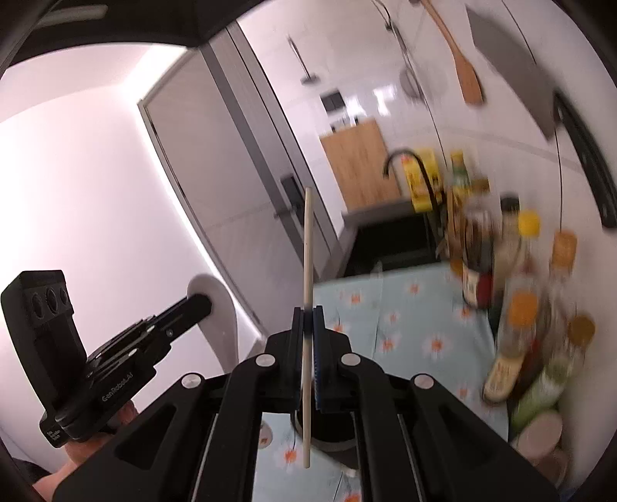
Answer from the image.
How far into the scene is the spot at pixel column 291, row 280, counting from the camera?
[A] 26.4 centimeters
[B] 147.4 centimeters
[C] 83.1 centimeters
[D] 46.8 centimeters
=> [B] 147.4 centimeters
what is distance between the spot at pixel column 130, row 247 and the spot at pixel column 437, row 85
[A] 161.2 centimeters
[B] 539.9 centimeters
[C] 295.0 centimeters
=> [A] 161.2 centimeters
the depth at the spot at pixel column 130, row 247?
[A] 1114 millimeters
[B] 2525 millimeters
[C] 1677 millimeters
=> [A] 1114 millimeters
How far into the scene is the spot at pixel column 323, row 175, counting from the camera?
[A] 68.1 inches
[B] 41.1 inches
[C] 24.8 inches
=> [B] 41.1 inches
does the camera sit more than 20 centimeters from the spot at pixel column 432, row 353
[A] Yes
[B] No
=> [A] Yes
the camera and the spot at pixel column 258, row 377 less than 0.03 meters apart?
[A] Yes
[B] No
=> [B] No
